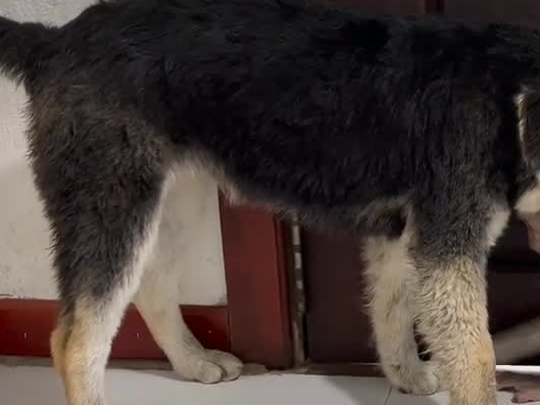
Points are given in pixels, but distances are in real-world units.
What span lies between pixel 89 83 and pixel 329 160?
56 centimetres

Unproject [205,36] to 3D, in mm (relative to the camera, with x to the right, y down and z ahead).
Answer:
(-141, -365, 2647)

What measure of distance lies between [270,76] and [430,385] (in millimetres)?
960

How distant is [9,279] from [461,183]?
4.85 feet

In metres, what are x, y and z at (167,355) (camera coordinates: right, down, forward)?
(-0.28, 0.42, 3.27)

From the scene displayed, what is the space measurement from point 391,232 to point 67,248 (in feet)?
2.46

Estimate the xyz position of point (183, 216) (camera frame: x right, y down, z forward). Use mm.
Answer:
(-231, 39, 3207)

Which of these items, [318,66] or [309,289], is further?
[309,289]

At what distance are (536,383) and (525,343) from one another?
124 mm

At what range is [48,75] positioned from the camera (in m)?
2.71

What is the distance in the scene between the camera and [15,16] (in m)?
3.18

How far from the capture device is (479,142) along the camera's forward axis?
251 centimetres

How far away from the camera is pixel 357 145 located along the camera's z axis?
2607 mm

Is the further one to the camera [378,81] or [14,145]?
[14,145]

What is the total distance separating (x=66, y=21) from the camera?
3.15 m

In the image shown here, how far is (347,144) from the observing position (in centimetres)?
261

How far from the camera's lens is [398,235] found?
282 centimetres

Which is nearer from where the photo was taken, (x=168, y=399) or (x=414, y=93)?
(x=414, y=93)

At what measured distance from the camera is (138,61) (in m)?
2.66

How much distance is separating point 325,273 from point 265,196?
1.68 ft

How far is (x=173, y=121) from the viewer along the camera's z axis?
2.66m
